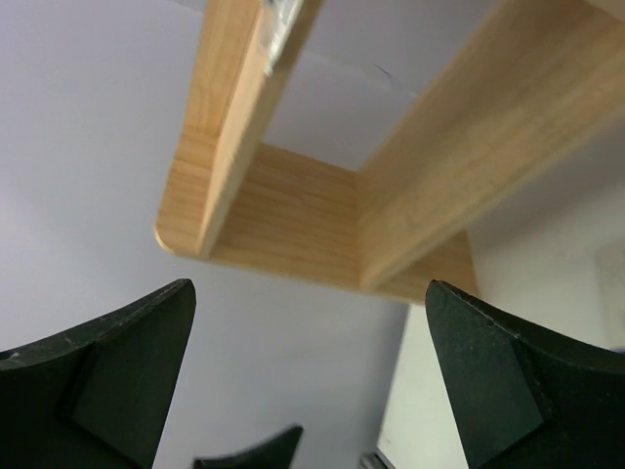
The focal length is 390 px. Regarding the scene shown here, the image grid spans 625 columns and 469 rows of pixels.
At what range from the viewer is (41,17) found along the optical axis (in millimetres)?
568

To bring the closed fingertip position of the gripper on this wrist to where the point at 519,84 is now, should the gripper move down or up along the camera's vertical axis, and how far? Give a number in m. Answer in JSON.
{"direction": "up", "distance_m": 0.146}

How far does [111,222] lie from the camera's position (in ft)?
2.003

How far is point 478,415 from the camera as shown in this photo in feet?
0.330

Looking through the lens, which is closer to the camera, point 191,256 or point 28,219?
point 191,256

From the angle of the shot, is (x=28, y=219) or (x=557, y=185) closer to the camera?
(x=557, y=185)

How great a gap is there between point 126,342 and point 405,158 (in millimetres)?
430

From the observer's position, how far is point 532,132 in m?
0.301

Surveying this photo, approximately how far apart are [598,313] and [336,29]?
55.5 centimetres

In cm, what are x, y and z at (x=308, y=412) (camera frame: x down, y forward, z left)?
(34.6, 73.7, 0.5)

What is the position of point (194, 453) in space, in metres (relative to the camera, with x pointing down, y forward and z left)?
(0.388, 0.670, 0.204)

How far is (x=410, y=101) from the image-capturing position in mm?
776

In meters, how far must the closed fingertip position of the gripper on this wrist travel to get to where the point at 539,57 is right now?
0.298

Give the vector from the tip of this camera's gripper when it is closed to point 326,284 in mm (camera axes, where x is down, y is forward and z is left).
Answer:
(48, 352, -24)

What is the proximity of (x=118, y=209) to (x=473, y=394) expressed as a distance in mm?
626

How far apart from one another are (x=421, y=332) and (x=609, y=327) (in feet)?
1.067

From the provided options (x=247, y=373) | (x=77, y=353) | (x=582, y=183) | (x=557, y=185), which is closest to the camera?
(x=77, y=353)

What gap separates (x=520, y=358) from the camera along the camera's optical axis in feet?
0.257

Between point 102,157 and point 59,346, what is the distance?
1.990ft

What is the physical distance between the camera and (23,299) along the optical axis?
57.5 centimetres

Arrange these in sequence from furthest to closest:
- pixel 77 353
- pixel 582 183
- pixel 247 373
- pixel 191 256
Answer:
pixel 247 373 > pixel 582 183 > pixel 191 256 > pixel 77 353

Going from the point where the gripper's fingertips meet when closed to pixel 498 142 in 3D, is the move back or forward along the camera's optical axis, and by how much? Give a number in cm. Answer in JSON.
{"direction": "forward", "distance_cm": 18.4}

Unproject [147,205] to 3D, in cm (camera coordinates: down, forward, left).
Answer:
(-4.5, 62.8, 26.6)

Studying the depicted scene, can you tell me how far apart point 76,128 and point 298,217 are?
0.379 meters

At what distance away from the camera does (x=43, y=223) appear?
0.580m

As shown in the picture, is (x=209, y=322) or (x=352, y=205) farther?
(x=209, y=322)

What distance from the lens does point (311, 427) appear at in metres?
0.741
